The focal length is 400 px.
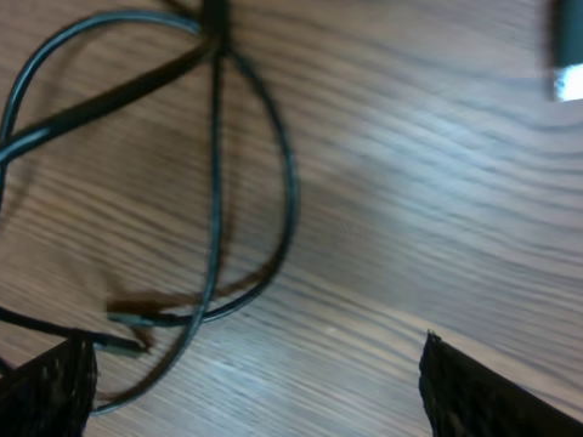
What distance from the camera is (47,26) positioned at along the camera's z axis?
0.579 ft

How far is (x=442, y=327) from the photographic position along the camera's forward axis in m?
0.19

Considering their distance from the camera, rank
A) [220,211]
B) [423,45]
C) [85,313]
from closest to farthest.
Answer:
[423,45] < [220,211] < [85,313]

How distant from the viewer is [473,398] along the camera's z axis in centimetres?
7.6

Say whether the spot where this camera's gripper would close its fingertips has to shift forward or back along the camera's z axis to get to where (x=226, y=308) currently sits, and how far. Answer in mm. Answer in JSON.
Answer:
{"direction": "forward", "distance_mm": 103}

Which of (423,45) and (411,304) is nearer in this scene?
(423,45)

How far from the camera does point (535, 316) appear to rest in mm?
188

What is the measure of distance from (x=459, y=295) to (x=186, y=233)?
13.3cm

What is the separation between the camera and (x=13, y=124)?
0.19 metres

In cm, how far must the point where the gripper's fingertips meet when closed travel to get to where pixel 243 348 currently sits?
11.6

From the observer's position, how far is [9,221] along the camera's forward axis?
200 millimetres

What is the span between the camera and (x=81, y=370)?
0.279ft

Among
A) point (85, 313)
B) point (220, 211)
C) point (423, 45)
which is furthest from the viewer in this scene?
point (85, 313)

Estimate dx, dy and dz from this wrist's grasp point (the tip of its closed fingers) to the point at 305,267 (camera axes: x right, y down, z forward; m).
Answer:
(0.014, -0.010, 0.097)

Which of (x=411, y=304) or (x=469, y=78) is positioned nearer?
(x=469, y=78)

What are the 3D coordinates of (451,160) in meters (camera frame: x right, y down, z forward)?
(0.069, -0.025, 0.175)

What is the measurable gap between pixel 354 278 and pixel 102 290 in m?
0.13

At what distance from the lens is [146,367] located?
212mm

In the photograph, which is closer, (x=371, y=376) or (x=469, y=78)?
(x=469, y=78)

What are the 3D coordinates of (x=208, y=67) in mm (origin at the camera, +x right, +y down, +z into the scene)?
(-38, -68, 175)

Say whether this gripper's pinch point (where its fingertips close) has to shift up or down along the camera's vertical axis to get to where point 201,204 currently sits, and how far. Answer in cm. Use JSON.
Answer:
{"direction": "up", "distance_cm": 4.1}

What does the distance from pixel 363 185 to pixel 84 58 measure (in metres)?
0.14

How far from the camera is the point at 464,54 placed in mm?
166

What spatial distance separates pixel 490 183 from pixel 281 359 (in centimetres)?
13.0

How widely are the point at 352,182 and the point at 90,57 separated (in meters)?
0.14

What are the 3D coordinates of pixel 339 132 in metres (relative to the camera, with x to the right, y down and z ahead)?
(0.021, -0.038, 0.177)

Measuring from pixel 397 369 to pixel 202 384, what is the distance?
0.10 m
